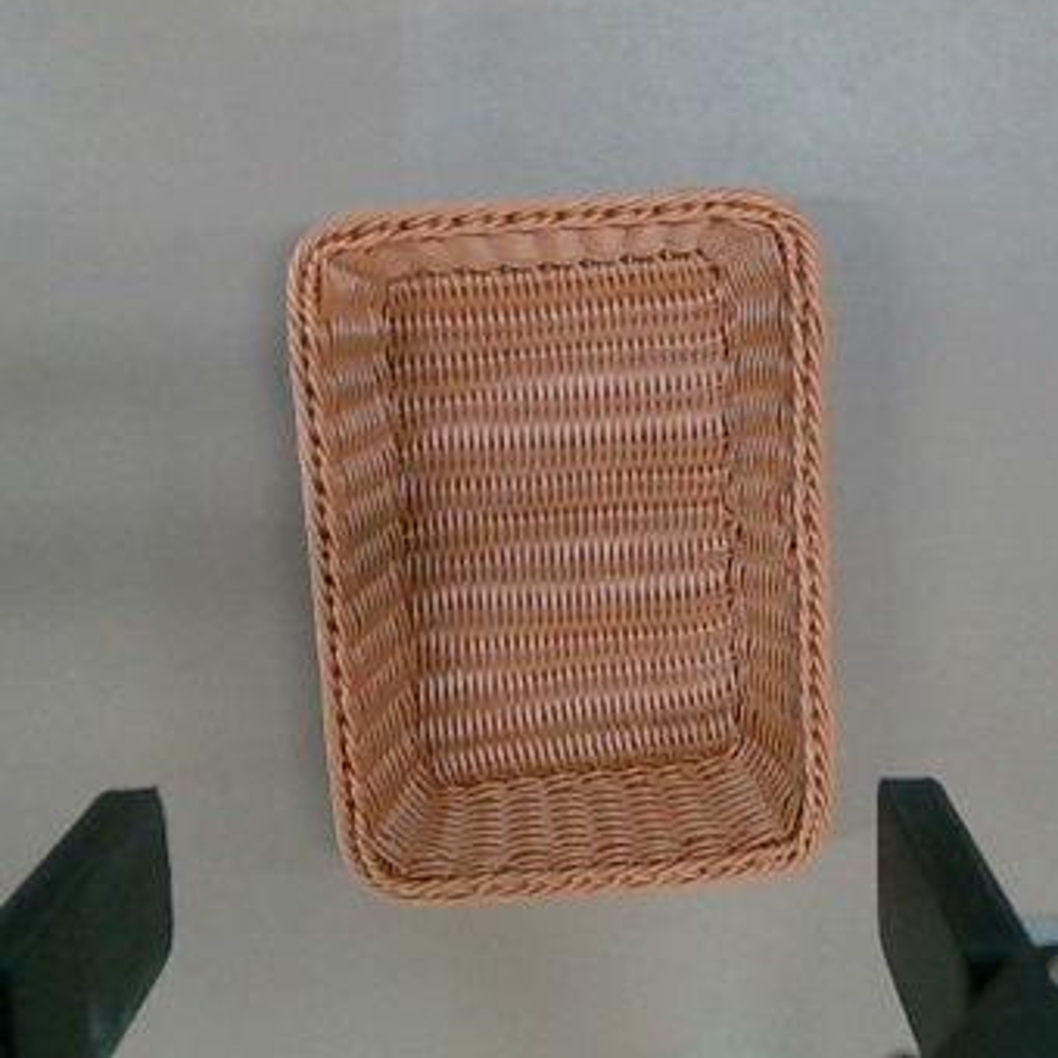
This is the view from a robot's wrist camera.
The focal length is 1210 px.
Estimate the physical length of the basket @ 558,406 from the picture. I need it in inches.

approximately 13.4 inches

